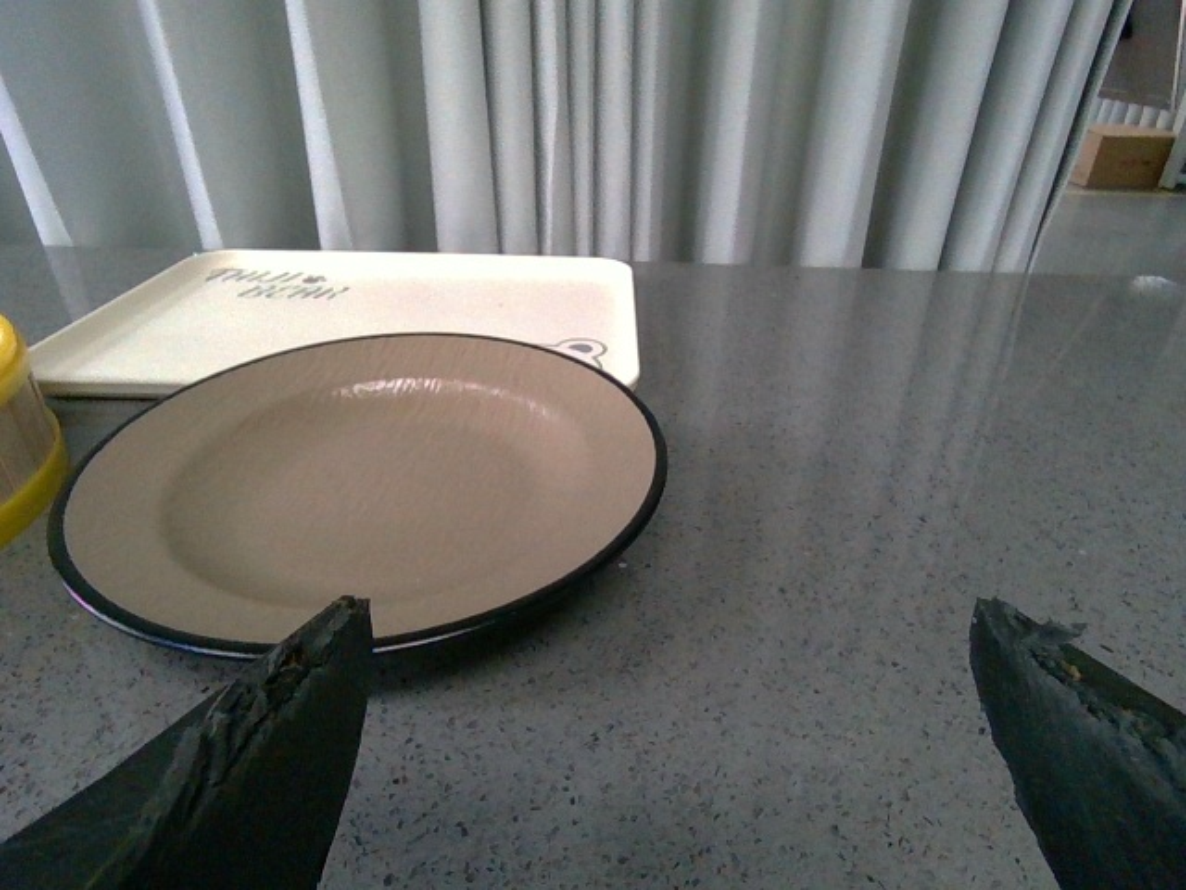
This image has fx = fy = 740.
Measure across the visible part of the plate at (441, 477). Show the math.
Physical span ≈ 21.4 cm
Opposite edges: (55, 505), (664, 481)
Span in the image = sqrt((664 - 55)^2 + (505 - 481)^2) = 609 px
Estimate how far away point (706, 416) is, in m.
0.426
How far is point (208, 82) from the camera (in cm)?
62.2
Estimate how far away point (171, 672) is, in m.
0.254
